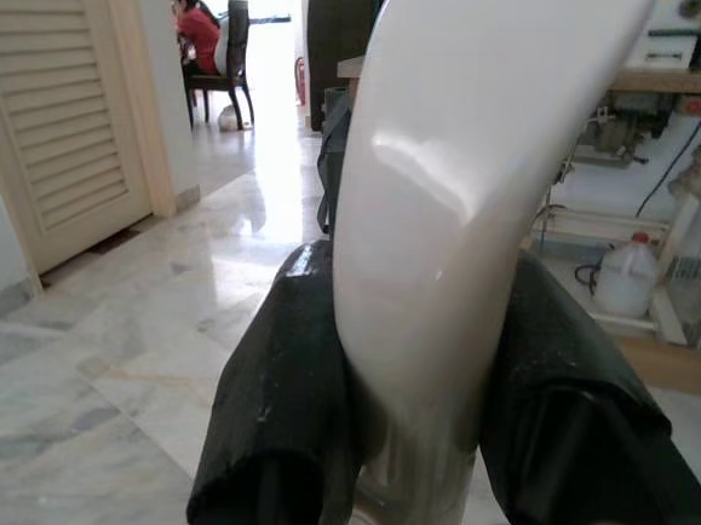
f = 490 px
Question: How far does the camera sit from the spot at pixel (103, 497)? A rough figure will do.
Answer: Roughly 0.94 metres from the viewpoint.

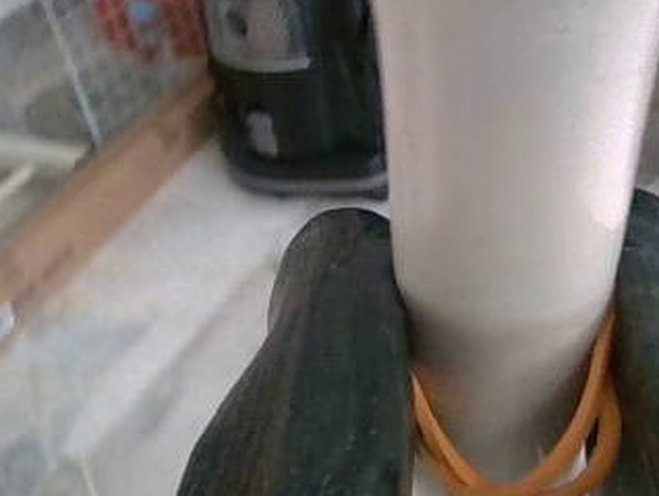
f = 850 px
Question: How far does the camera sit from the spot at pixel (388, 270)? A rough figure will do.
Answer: Roughly 0.08 metres from the viewpoint.

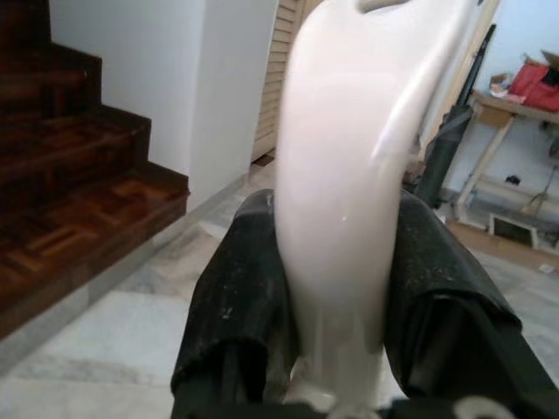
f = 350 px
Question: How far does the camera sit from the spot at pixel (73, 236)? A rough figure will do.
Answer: Roughly 0.96 metres from the viewpoint.

